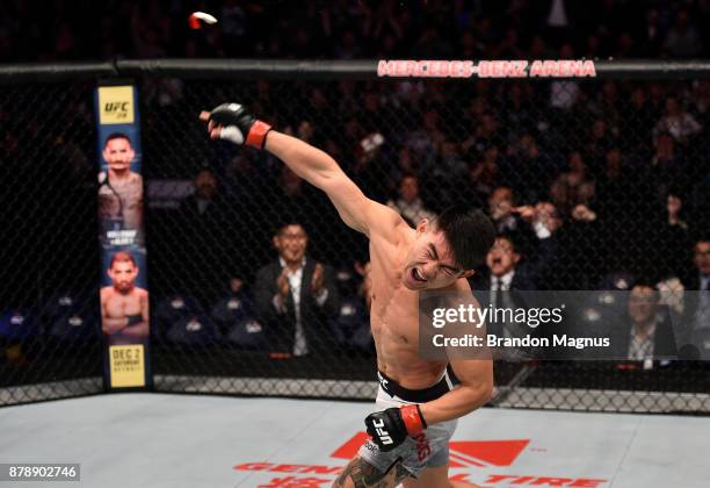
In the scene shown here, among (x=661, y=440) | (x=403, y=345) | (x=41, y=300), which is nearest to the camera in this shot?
(x=403, y=345)

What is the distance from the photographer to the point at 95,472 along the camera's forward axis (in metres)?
4.94

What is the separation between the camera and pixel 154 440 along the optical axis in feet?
17.8

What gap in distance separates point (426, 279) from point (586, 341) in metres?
2.08

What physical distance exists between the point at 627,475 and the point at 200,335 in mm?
3115

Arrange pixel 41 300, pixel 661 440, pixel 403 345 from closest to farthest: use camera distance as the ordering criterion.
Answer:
pixel 403 345
pixel 661 440
pixel 41 300

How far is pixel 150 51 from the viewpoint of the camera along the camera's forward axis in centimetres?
943

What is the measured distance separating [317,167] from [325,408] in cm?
261

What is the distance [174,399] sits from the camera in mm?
6184

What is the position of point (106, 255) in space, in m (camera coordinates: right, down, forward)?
(-1.39, 0.06, 6.15)

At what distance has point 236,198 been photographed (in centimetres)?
726

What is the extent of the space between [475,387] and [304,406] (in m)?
2.82

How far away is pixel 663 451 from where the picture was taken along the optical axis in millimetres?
5152

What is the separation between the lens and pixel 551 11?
903cm

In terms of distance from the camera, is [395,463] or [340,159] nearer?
[395,463]

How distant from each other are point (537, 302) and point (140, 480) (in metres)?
2.21

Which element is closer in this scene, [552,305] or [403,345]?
[403,345]

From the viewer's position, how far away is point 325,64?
584 centimetres

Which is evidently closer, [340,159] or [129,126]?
[129,126]

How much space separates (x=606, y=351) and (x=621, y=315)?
520 mm

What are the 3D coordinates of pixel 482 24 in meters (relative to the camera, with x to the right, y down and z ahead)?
(1.01, -1.74, 8.74)

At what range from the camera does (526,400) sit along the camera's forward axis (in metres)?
5.98

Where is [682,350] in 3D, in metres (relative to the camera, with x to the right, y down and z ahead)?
(1.69, 0.55, 5.65)
